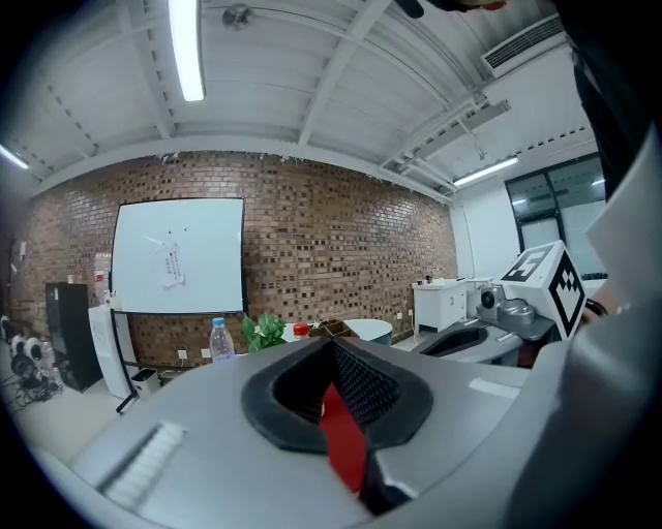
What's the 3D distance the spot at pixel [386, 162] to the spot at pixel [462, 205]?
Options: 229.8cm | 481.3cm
229.8cm
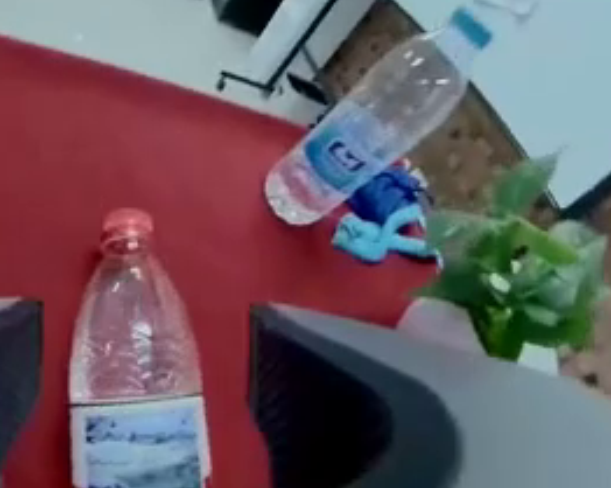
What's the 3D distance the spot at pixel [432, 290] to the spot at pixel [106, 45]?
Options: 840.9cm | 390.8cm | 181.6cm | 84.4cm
181.6cm
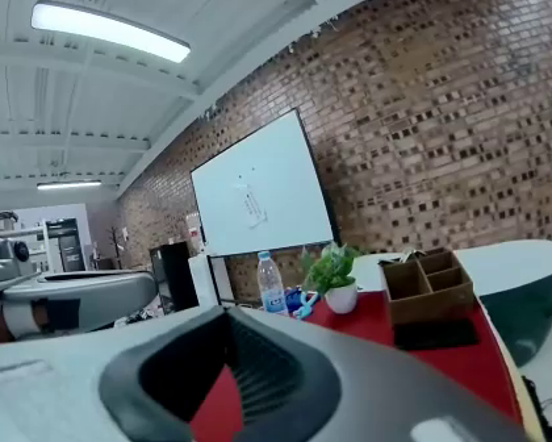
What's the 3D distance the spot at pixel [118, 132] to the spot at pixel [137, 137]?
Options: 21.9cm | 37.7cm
37.7cm
